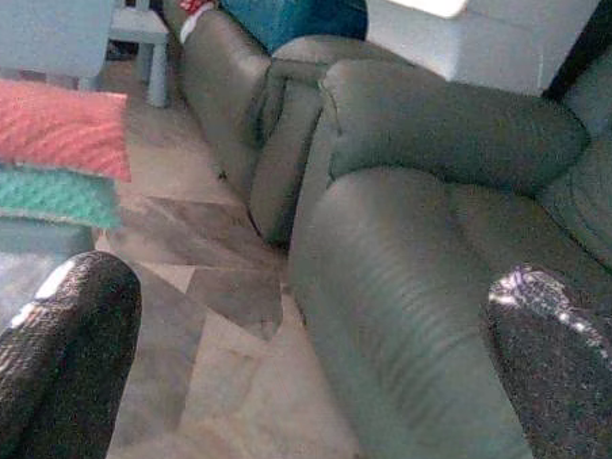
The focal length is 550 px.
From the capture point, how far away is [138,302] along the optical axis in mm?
99

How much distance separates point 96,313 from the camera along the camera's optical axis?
7.7cm

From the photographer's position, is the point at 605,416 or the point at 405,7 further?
the point at 405,7

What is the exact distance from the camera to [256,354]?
46.69 inches

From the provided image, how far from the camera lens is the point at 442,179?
3.524ft

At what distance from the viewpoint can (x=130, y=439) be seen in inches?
37.04

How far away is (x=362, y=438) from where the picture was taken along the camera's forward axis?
0.953 m

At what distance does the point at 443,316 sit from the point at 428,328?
0.026m

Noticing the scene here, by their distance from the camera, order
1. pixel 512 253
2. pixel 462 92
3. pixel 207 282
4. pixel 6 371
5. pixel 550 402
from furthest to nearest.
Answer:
pixel 207 282, pixel 462 92, pixel 512 253, pixel 550 402, pixel 6 371

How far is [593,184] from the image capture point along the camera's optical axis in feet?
3.619

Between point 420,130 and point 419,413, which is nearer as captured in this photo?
point 419,413

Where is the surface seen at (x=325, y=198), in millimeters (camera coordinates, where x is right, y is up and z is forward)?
(34, 55, 997)

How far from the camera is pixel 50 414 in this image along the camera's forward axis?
0.208 ft

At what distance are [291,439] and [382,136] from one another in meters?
0.583

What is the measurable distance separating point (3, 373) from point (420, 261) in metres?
0.798

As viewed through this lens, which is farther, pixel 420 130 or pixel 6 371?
pixel 420 130

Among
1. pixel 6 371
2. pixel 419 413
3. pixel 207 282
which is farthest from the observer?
pixel 207 282

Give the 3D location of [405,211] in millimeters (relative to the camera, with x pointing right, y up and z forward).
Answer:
(161, 28, 912)

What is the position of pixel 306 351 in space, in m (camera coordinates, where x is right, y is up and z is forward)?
(0.000, -0.274, 1.232)

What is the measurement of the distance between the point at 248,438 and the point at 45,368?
3.325 ft

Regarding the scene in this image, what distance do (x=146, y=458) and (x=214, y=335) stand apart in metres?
0.331

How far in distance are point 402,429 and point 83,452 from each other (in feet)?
2.607

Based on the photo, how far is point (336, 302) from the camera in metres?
0.945
